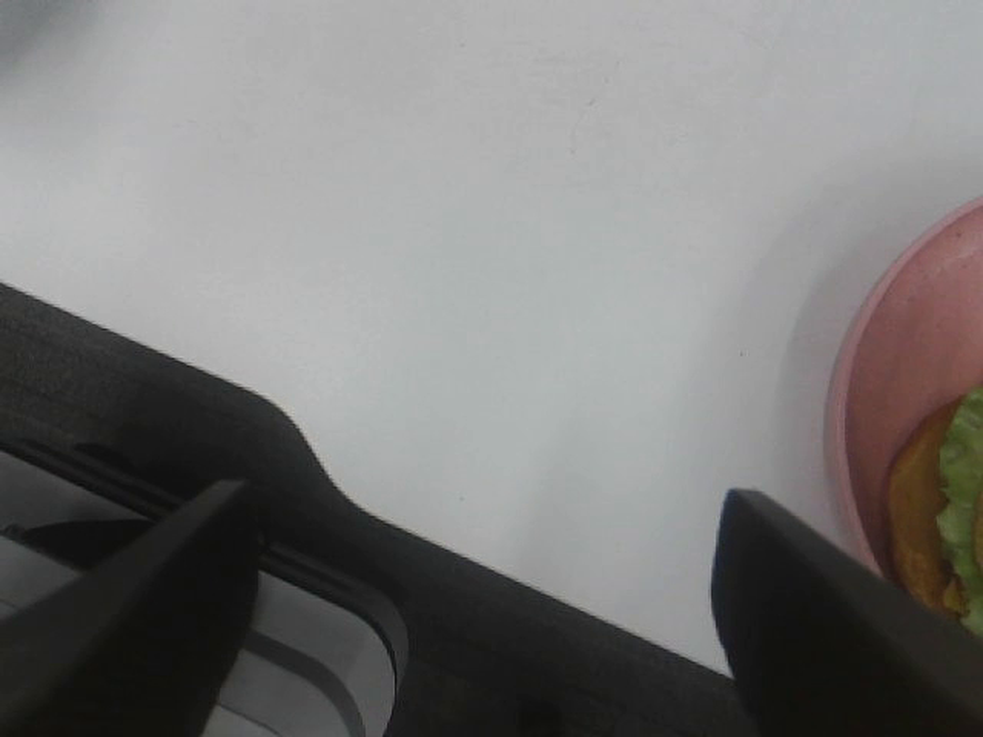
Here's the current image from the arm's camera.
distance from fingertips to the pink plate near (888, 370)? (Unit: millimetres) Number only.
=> 222
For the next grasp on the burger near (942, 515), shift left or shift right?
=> right
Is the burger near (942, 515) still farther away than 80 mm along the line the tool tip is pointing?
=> yes
